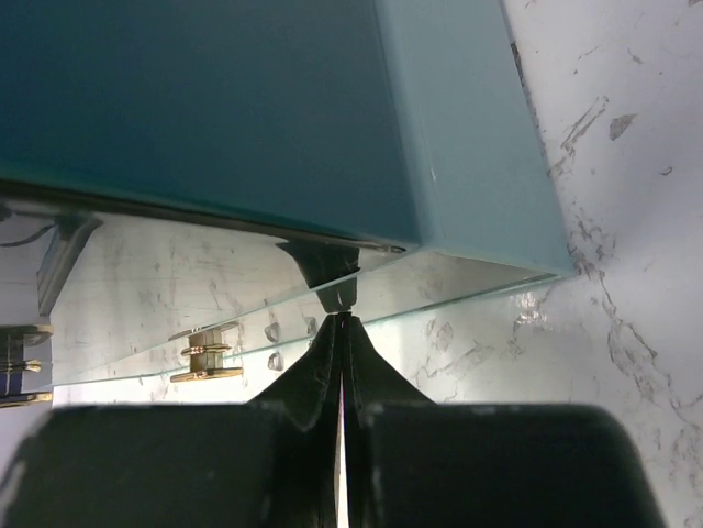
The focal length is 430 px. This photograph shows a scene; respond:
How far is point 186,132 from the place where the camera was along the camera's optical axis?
51 millimetres

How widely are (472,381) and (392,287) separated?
0.064m

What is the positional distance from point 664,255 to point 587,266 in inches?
0.80

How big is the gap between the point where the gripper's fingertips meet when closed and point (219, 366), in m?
0.113

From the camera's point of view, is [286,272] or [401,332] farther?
[401,332]

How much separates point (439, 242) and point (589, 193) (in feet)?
0.274

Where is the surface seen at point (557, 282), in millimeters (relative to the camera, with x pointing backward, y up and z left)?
(-141, -6, -68)

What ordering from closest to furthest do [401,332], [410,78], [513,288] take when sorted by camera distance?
[410,78], [513,288], [401,332]

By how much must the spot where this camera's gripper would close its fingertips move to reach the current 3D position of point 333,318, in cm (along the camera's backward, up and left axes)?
(1.0, 0.4, 0.3)

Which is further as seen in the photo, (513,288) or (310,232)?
(513,288)

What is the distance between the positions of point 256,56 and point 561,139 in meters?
0.118

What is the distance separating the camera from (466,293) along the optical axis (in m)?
0.154

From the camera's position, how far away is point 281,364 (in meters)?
0.241

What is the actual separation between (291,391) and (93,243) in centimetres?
4.4

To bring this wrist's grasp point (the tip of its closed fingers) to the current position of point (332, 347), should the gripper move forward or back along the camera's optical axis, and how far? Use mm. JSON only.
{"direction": "back", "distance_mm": 38}

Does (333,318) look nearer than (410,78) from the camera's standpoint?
No

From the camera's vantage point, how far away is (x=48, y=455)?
3.1 cm

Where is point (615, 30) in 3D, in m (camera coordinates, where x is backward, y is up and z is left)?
(-0.134, 0.074, -0.084)

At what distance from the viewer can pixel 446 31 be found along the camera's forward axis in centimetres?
10.6

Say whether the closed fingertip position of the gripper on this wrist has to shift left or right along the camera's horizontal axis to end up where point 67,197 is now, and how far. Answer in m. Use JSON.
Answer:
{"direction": "left", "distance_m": 0.028}

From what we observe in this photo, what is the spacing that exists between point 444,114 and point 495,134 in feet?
0.091

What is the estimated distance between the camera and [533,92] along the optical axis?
0.495ft

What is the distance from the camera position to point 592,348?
132mm

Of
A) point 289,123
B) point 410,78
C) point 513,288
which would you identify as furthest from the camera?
point 513,288

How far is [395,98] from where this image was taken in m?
0.084

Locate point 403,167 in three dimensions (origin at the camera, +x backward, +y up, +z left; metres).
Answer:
(-0.080, 0.018, -0.010)

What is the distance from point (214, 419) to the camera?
0.033 meters
